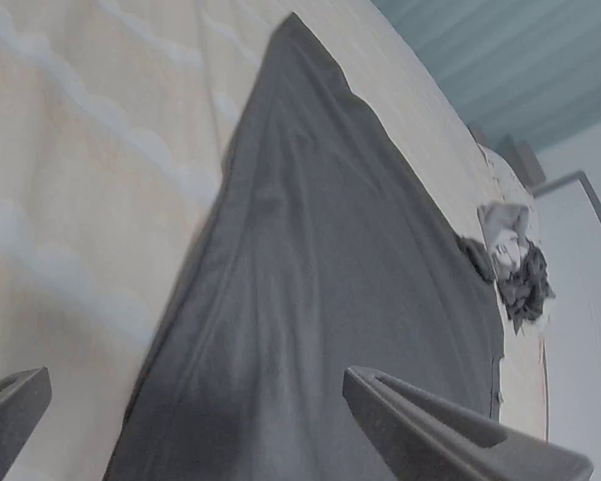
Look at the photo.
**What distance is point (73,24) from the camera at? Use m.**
0.119 m

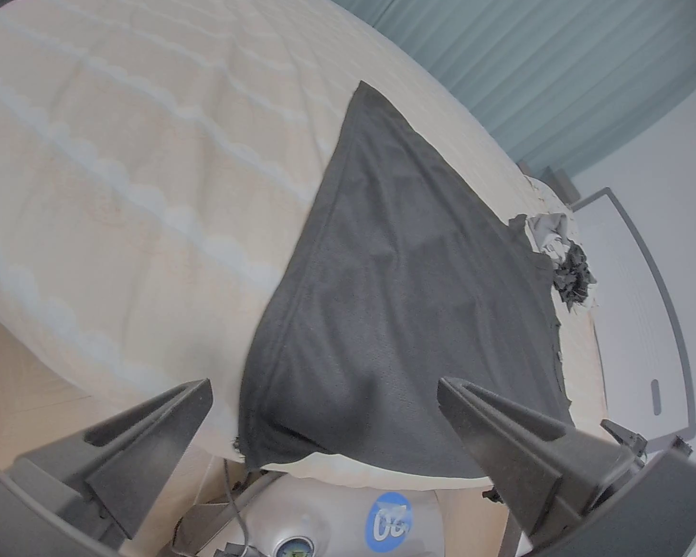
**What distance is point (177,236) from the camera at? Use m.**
0.109 m

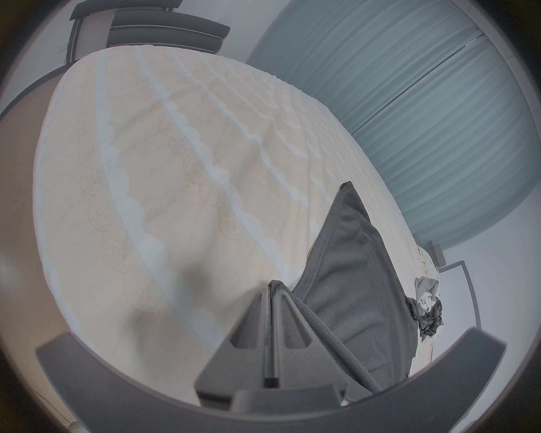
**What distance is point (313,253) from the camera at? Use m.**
0.148 m

